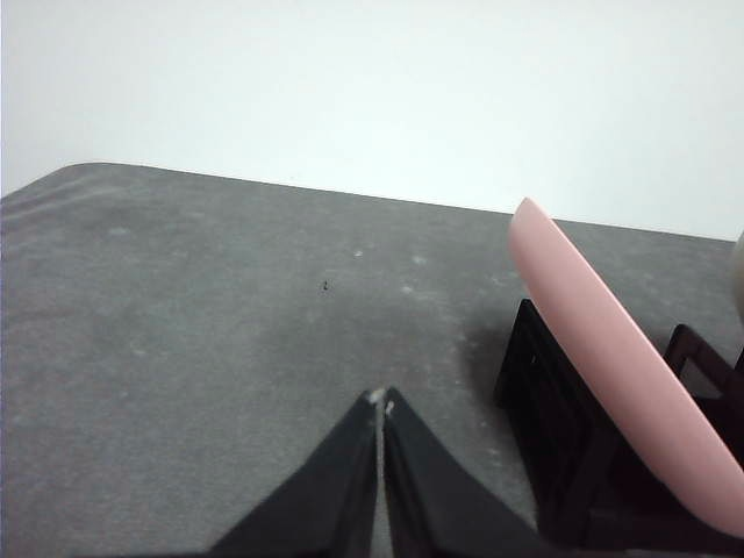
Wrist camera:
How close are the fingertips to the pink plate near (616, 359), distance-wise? 0.117m
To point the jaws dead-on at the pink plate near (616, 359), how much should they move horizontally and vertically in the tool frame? right 0.088m and down 0.028m
